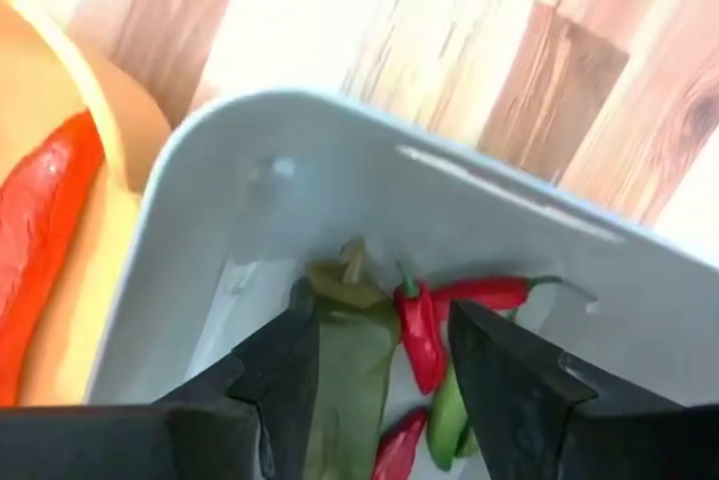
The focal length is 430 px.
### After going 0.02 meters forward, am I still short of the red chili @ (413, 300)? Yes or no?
yes

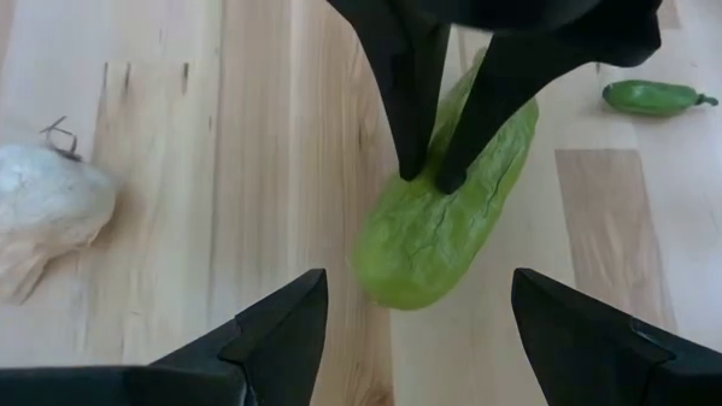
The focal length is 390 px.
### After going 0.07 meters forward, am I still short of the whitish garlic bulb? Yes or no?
no

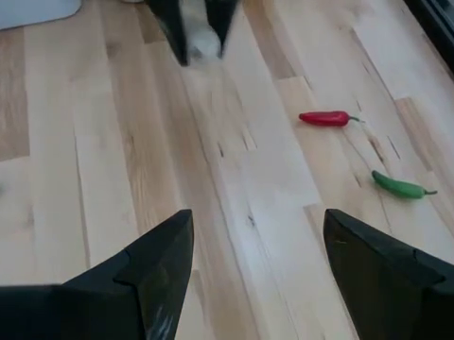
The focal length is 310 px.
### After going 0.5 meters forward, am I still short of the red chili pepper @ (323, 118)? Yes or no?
no

